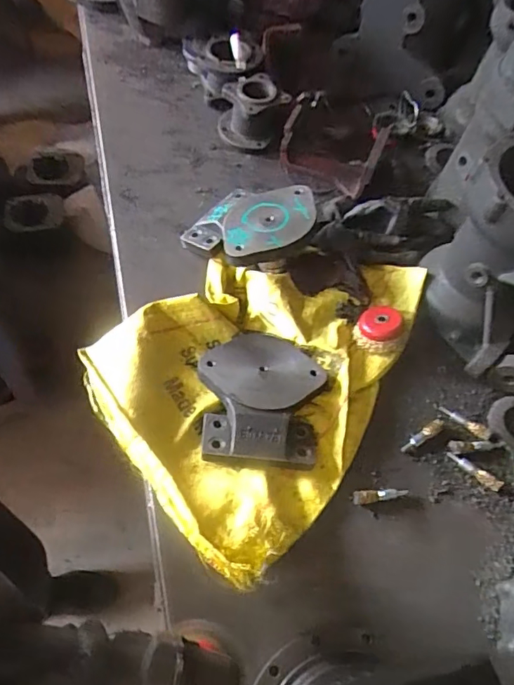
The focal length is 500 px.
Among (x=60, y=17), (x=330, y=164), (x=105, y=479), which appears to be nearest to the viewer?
(x=330, y=164)

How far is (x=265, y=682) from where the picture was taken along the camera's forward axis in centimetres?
48.3

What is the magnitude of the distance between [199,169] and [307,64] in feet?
1.328

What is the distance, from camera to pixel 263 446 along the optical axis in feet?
2.029

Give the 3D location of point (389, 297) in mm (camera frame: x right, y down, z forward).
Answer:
(191, -59, 778)

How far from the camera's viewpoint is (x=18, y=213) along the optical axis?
1.528 meters

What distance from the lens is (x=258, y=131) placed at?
0.940 metres

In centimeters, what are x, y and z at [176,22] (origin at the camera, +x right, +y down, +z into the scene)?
(-15.9, -59.3, 101.9)

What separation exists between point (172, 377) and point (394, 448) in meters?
0.310

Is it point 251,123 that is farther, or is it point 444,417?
point 251,123

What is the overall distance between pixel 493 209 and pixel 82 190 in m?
1.250

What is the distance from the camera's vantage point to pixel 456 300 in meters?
0.736

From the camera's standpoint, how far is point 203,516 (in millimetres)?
551

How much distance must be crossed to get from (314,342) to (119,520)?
0.764 metres

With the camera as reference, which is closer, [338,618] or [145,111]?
[338,618]

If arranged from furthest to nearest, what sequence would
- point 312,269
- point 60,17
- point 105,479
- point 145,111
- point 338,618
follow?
point 60,17
point 105,479
point 145,111
point 312,269
point 338,618

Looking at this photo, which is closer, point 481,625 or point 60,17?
point 481,625

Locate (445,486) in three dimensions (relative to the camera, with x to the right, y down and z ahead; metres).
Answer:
(0.238, 0.187, 0.647)

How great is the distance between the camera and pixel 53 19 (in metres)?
1.903

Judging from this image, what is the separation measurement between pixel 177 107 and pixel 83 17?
0.370m

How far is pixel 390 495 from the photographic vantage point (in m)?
0.626

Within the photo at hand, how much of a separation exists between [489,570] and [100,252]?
4.849 ft

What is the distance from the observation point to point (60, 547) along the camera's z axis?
1120mm
